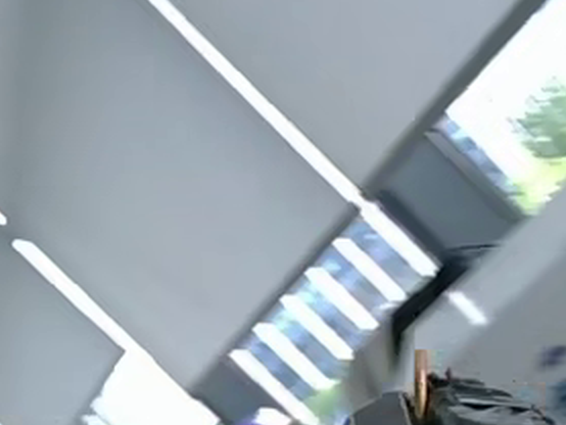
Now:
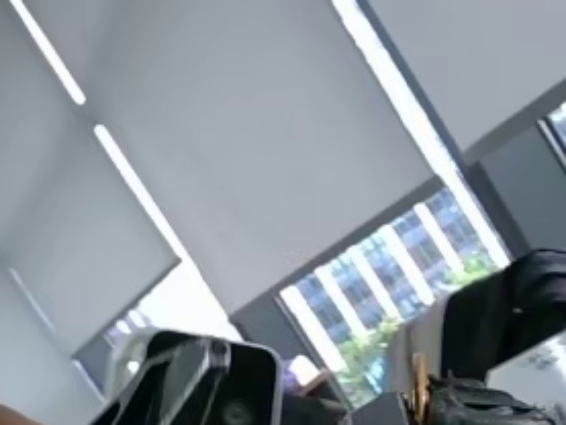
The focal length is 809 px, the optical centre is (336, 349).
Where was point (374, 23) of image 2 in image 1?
[258, 83]
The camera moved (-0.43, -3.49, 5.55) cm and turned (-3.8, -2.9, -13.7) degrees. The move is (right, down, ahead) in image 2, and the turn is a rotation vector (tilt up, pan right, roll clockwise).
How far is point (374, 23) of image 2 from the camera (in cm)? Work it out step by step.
Same point in image 1: (258, 83)
Lens distortion: small
With the camera's turn undone = (258, 83) rotated by (3.8, 2.9, 13.7) degrees = (370, 17)
Shift in y = 17 - 23 = -6 px, too small to triangulate
Depth ≈ 159.2 cm
